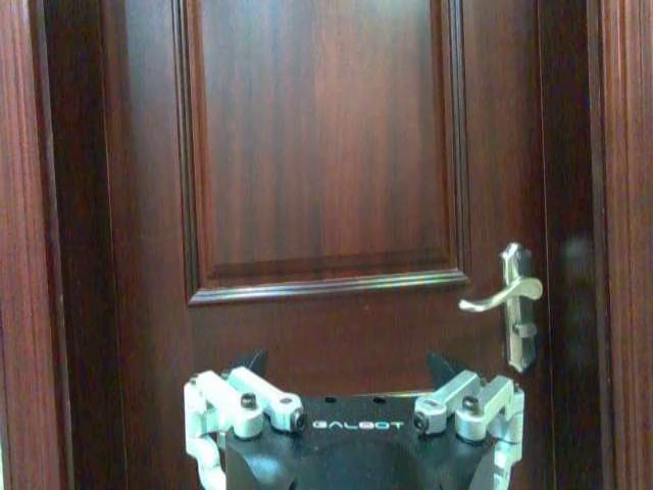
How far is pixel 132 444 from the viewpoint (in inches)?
20.53

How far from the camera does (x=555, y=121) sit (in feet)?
1.523

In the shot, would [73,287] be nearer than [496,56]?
Yes

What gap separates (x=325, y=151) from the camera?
515 millimetres

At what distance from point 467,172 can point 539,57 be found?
0.540 feet

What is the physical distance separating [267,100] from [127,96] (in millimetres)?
224

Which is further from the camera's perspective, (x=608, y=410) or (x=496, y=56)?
(x=496, y=56)

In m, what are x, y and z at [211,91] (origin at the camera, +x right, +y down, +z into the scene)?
(-0.189, -0.185, 0.521)

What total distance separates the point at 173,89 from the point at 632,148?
2.038 ft

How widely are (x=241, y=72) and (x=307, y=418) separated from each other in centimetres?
48.8

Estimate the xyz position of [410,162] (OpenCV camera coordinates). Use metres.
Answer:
(0.120, -0.099, 0.510)

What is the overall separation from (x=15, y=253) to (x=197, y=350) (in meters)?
0.244

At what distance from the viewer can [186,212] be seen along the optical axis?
521mm

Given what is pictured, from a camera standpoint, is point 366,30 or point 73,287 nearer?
point 73,287

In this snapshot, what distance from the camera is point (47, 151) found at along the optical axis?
1.406 ft

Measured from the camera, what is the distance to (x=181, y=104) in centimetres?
52.1

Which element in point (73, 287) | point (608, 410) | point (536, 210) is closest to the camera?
point (608, 410)

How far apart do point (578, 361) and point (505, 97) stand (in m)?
0.298

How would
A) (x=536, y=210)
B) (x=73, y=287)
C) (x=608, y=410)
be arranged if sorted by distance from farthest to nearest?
(x=536, y=210) → (x=73, y=287) → (x=608, y=410)

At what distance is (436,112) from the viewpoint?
50.8cm

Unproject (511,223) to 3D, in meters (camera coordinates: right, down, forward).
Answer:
(0.272, -0.029, 0.503)

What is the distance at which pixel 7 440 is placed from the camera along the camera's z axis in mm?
419

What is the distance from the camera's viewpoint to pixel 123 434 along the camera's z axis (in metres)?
0.519
